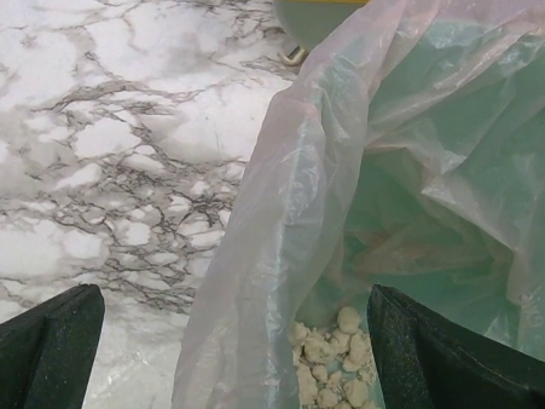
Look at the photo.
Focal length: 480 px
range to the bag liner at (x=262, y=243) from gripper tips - 0.023 m
